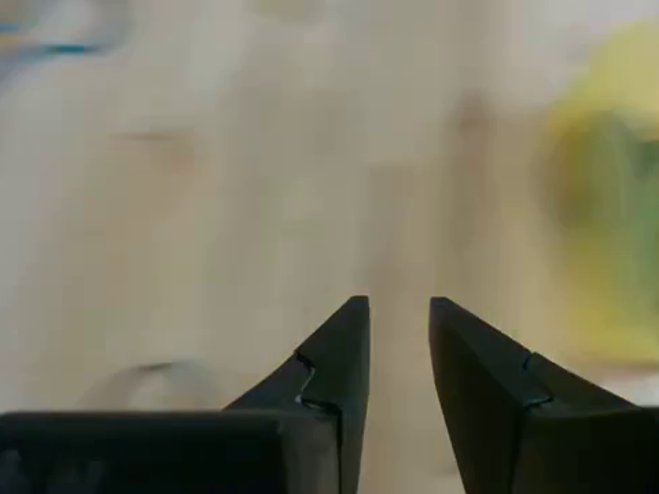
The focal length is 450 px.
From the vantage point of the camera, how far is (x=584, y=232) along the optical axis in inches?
8.97

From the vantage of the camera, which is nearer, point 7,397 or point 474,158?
point 7,397

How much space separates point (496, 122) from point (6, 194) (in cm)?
25.7

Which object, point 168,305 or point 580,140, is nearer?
point 168,305

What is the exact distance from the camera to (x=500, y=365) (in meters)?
0.07

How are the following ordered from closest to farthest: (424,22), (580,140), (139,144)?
(139,144), (580,140), (424,22)

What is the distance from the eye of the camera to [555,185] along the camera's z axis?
0.27m

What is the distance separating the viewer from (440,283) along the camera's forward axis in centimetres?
23.0

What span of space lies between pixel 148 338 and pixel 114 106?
113 millimetres

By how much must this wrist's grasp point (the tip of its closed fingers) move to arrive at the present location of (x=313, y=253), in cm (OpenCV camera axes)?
(-2.7, -1.5, 11.3)

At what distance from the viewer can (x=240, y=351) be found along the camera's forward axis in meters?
0.20

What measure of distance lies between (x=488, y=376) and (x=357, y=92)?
0.21 meters

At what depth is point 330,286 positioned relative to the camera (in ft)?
0.71

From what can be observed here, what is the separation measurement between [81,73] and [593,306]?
27.6cm

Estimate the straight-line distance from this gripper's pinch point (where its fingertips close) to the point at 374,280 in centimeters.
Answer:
11.5

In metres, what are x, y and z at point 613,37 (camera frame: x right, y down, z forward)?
(0.215, -0.159, 0.317)

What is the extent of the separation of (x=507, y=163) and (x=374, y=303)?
124mm

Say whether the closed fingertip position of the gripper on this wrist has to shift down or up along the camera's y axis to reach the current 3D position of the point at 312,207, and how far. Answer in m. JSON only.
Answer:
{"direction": "up", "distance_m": 0.038}

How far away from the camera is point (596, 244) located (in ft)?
0.71

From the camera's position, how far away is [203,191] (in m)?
0.22

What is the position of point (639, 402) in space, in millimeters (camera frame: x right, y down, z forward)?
(173, 87, 234)

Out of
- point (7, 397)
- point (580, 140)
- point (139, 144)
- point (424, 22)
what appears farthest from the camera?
point (424, 22)

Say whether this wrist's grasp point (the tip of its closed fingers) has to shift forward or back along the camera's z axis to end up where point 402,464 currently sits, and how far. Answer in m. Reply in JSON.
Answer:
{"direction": "forward", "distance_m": 0.092}

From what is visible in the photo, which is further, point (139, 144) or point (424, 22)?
point (424, 22)

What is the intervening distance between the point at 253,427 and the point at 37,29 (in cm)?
26.2

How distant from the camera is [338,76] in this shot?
25.5 cm

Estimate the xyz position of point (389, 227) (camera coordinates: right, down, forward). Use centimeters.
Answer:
(3.2, -1.1, 23.4)
